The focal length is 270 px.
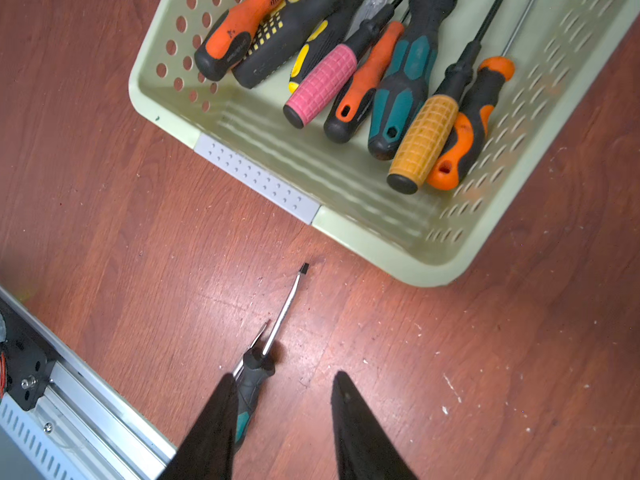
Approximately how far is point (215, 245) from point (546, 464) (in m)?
0.268

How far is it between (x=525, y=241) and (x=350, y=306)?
119 millimetres

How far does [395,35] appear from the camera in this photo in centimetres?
19.3

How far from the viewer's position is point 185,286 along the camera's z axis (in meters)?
0.235

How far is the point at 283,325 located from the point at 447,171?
157 millimetres

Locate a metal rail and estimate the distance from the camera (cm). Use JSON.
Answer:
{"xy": [82, 411], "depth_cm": 25.8}

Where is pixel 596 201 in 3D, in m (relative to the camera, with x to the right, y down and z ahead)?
(0.165, -0.022, 0.183)

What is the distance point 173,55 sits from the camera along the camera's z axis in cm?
17.8

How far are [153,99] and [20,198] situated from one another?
0.933 ft

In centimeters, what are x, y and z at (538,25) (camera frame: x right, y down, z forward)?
(13.8, -12.8, 18.8)

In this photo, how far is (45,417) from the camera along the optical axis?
264 mm

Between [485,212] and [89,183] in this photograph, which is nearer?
[485,212]

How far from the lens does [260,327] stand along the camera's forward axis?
221mm

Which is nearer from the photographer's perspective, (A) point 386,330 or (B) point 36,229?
(A) point 386,330

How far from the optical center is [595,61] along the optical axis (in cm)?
10.9

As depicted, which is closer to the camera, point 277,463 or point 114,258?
point 277,463

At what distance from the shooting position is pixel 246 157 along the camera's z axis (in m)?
0.141

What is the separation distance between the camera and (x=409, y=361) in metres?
0.201
